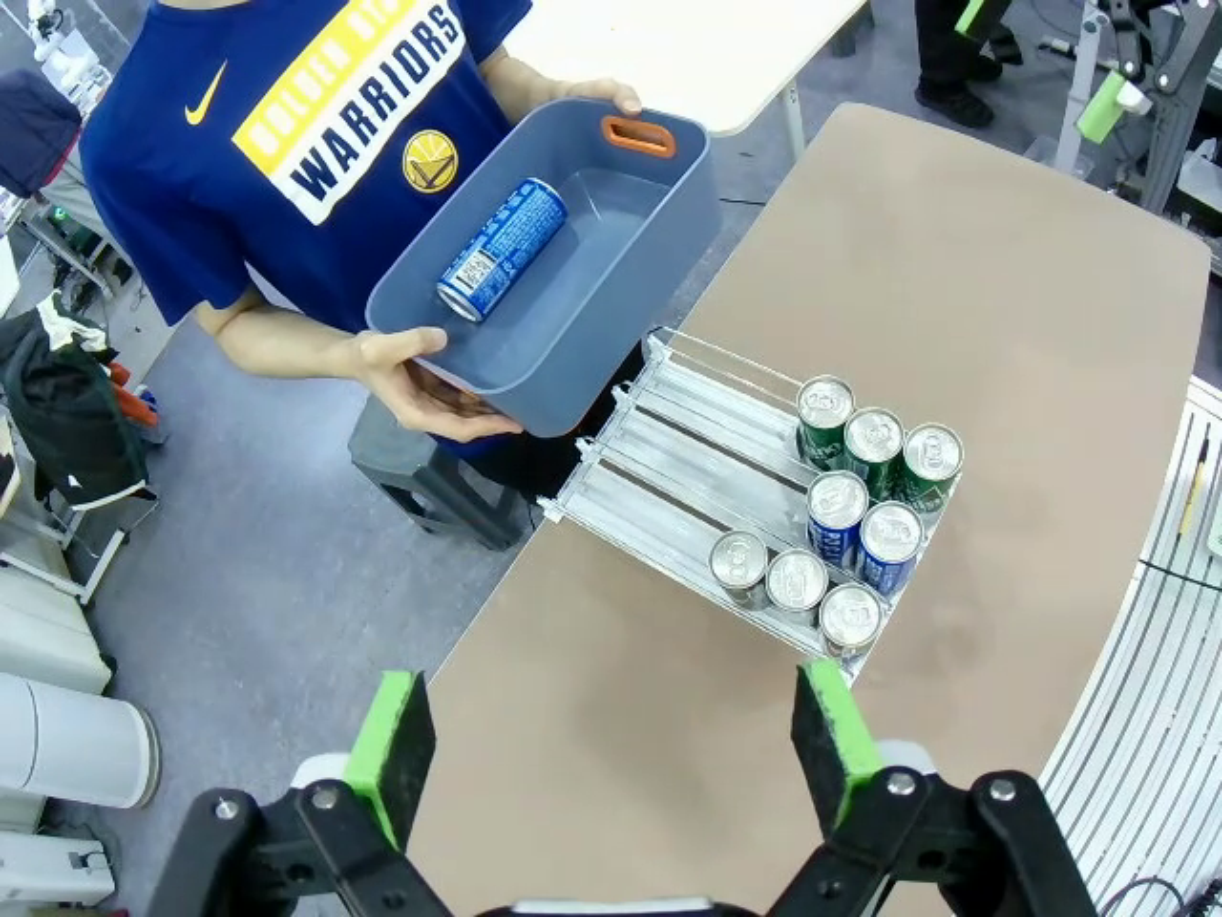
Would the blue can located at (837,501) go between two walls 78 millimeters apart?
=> Yes
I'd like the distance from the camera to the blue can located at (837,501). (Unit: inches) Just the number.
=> 21.4
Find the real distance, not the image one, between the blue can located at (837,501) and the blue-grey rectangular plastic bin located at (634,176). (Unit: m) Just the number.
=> 0.348
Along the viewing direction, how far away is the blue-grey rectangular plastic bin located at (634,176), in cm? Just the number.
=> 60.9
